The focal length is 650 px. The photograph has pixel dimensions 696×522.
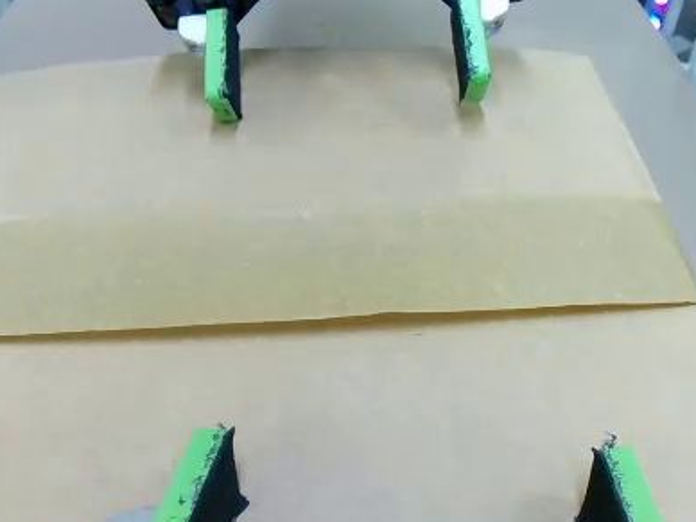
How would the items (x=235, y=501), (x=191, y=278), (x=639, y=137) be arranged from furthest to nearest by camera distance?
(x=639, y=137) > (x=191, y=278) > (x=235, y=501)

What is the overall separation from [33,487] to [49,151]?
5.75 inches

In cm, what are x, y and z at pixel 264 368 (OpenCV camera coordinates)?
(-2.4, 3.0, 17.9)

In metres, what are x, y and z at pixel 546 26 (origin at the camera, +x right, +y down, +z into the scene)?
(0.149, -0.182, 0.458)

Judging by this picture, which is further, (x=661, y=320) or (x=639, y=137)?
(x=639, y=137)

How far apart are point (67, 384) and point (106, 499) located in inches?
1.62

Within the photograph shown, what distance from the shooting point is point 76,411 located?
170 mm

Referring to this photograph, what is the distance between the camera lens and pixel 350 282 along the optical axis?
0.202 meters

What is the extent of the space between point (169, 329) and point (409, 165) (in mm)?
105

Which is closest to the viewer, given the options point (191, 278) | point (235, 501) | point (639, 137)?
point (235, 501)

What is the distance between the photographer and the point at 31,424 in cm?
16.7

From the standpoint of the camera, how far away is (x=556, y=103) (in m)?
0.264

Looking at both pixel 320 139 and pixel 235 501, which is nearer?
pixel 235 501

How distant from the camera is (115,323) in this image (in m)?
0.191

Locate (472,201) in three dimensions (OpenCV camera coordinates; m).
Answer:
(0.043, -0.021, 0.223)

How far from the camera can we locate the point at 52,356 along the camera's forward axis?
0.183 meters

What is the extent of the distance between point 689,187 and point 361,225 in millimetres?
241

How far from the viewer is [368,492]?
153 millimetres

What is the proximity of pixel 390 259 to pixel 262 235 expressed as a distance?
0.140 ft

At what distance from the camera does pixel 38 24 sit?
0.485 meters

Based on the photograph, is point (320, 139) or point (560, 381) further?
point (320, 139)

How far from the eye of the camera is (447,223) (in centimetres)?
21.6
